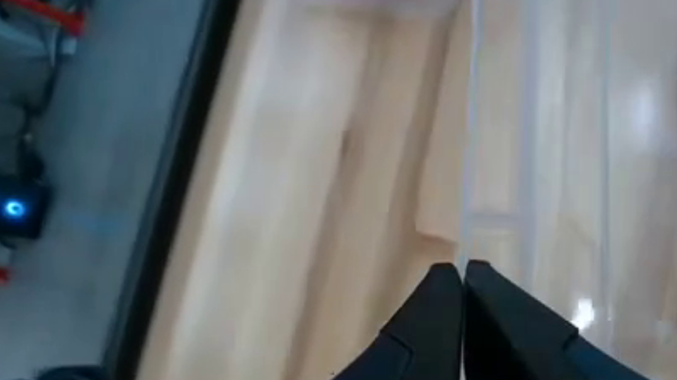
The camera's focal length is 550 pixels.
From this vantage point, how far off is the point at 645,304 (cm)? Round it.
18 cm
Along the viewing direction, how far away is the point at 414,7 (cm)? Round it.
29 cm
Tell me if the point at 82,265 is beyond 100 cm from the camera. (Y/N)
Y
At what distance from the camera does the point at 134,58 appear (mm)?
2349 mm
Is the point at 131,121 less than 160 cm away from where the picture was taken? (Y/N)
N
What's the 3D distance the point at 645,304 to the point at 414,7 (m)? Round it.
0.19 m
